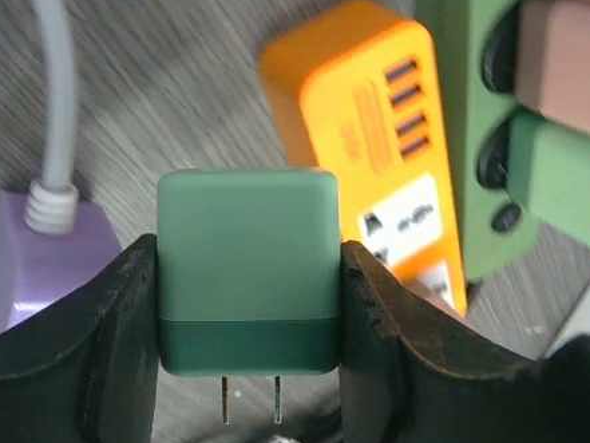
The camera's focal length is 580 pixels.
Query: If this photo were flipped vertically, top to bottom, would the purple rectangular socket bar at (40, 267) be on the left or right side of the pale green block-shaped plug at (583, 184)?
Result: left
Query: A puck slides from the purple rectangular socket bar at (40, 267) horizontally toward the left border of the image. Will it go over the image's central vertical line?
Result: no
Query: Does the right side of the frame lie nearer to the pale green block-shaped plug at (583, 184) than the left side does?
Result: yes
